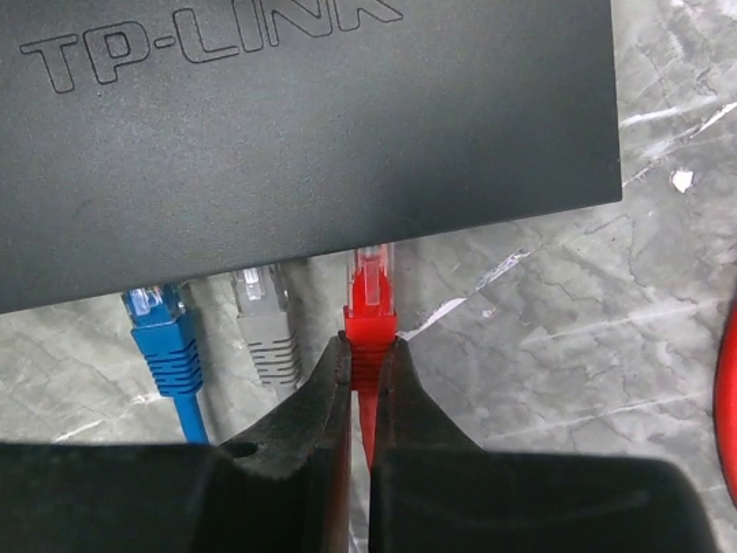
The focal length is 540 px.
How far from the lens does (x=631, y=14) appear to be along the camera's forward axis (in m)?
0.13

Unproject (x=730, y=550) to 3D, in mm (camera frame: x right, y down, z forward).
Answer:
(120, 91, 170)

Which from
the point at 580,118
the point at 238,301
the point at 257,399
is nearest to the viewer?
the point at 580,118

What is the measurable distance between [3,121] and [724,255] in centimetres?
17.8

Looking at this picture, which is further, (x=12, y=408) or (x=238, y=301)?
(x=12, y=408)

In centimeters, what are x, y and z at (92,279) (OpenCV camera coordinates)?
(-6.4, 0.1, 12.6)

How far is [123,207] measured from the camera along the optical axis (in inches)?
4.76

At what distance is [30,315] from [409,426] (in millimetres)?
128

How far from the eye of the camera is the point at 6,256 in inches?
4.96

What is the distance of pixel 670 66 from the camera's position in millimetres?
129

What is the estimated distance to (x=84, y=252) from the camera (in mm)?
125

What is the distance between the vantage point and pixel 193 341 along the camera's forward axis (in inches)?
5.83

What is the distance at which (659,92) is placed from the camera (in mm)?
131

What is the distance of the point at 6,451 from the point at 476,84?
10.0 cm

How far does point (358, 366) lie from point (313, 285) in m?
0.03

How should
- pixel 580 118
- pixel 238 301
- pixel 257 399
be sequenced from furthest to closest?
1. pixel 257 399
2. pixel 238 301
3. pixel 580 118

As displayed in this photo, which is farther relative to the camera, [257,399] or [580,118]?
[257,399]

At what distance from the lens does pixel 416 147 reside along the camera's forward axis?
0.11m

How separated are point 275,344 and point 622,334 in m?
0.10

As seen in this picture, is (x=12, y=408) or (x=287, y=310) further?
(x=12, y=408)

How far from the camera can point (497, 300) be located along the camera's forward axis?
149 mm

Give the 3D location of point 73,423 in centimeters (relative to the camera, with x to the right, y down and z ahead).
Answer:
(-9.1, 4.6, 16.8)

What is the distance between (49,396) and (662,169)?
0.19 meters
